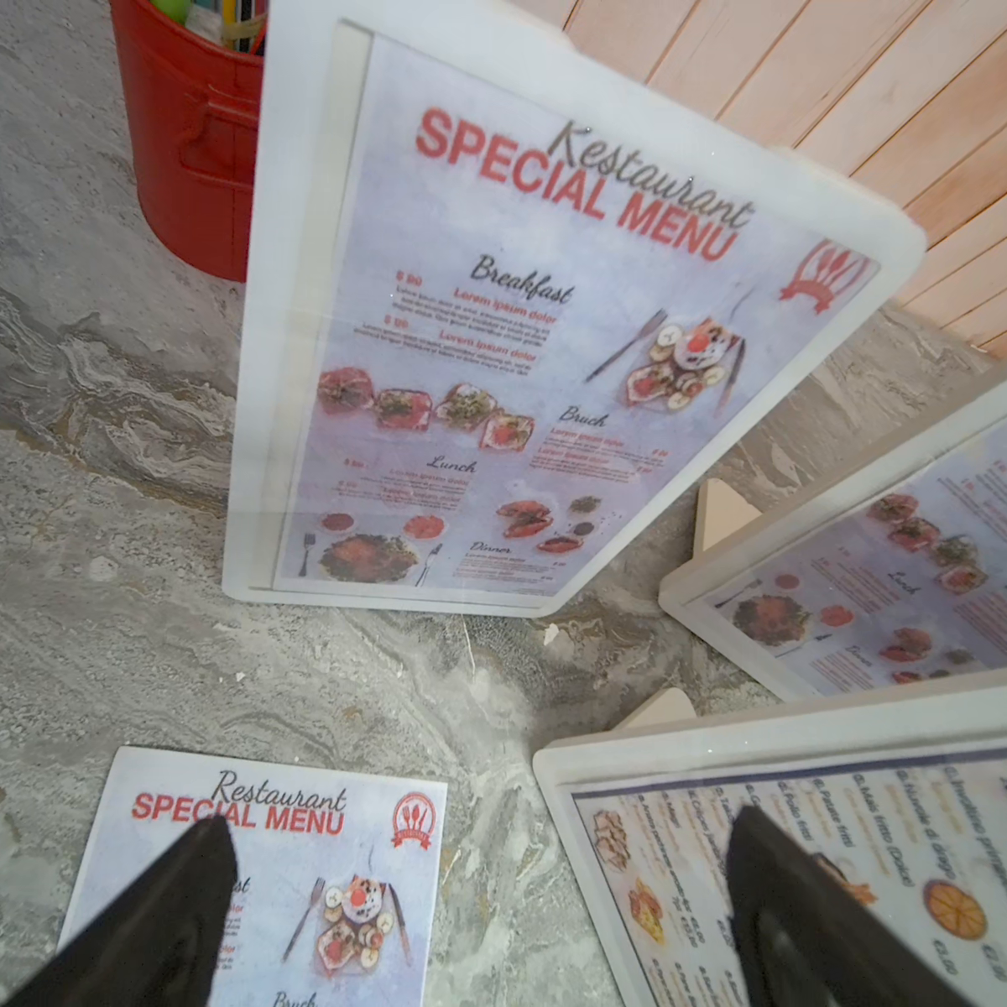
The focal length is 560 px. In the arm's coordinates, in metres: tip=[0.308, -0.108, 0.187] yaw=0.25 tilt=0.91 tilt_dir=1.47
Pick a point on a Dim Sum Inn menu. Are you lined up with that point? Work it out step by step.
Dim Sum Inn menu: pixel (907, 837)
Going straight down, the gripper lands at: (319, 780)
Error right in the image ≈ 0.148 m
Error up in the image ≈ -0.012 m
Image right, in the arm's axes = (cos(yaw), sin(yaw)) = (cos(0.25), sin(0.25)) = (0.969, 0.247)
Image up, in the arm's axes = (-sin(yaw), cos(yaw)) = (-0.247, 0.969)
Move = error right * image right + error up * image up = 0.148 * (0.969, 0.247) + (-0.012) * (-0.247, 0.969) = (0.146, 0.025) m
Target = tip + move = (0.308, -0.108) + (0.146, 0.025) = (0.454, -0.083) m
Distance to move = sqrt(0.146^2 + 0.025^2) = 0.148 m
Lined up (within 0.02 m)? 0.148 >= 0.02, so no
